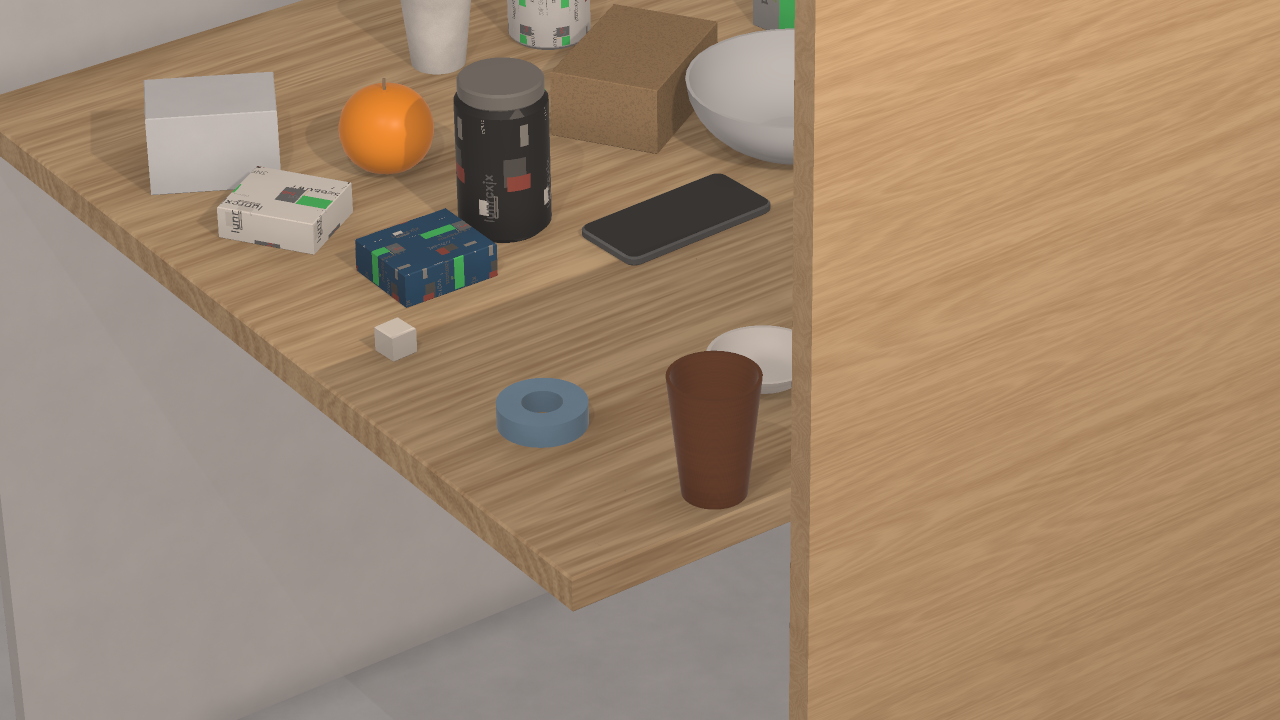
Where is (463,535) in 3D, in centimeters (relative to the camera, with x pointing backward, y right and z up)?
(-414.3, -17.9, -17.8)

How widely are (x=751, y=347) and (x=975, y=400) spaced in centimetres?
53.8

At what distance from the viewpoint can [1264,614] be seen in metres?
2.942

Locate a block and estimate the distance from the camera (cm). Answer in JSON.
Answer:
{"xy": [395, 339], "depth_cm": 317.2}

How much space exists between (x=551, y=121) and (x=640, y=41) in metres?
0.106

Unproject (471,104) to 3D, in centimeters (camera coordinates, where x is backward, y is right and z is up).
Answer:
(-328.3, -13.5, 20.5)

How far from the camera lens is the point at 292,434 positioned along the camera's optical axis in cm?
394.9

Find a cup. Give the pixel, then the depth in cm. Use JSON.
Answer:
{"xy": [714, 425], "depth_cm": 295.0}

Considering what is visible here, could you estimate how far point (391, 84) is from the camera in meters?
3.430

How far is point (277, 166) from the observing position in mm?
3419

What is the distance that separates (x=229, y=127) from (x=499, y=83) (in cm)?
25.3

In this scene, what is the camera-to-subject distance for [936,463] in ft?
8.725

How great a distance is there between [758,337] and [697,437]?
0.237 m

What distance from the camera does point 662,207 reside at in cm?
337.4

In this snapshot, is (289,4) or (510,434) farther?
(289,4)

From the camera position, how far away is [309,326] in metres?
3.231

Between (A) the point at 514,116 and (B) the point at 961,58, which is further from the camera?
(A) the point at 514,116

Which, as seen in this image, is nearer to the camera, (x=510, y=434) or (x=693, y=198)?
(x=510, y=434)

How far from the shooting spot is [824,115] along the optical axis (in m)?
2.465
